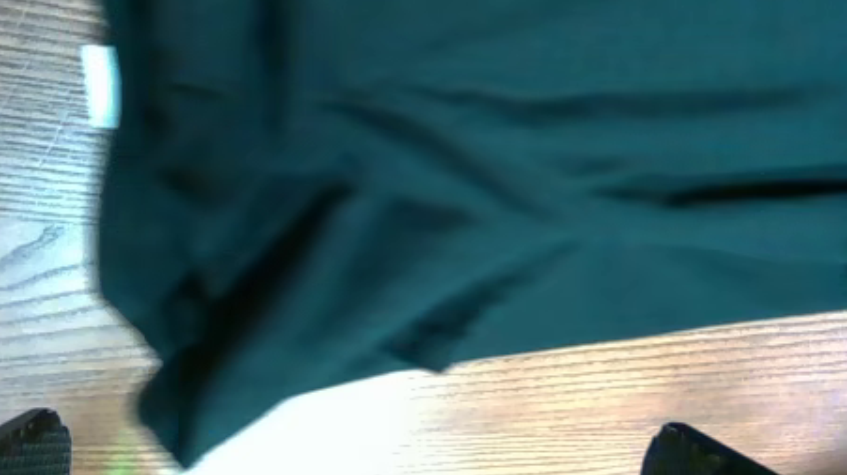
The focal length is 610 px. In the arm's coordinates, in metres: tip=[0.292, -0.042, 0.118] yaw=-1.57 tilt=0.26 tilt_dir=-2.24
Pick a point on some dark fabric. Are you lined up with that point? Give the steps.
Dark fabric: at (532, 117)
Going straight down, the gripper lands at: (280, 108)
Error right in the picture: about 0.089 m
Error up in the picture: about -0.011 m
Picture right, in the arm's axes = (cos(yaw), sin(yaw)) = (cos(-1.57), sin(-1.57)) = (0.001, -1.000)
Picture up, in the arm's axes = (-sin(yaw), cos(yaw)) = (1.000, 0.001)
Move = error right * picture right + error up * picture up = 0.089 * (0.001, -1.000) + (-0.011) * (1.000, 0.001) = (-0.011, -0.089) m
New position = tip + move = (0.292, -0.042) + (-0.011, -0.089) = (0.281, -0.131) m
Length of the move = sqrt((-0.011)^2 + (-0.089)^2) = 0.090 m
Lined up (within 0.02 m)? 0.090 >= 0.02, so no
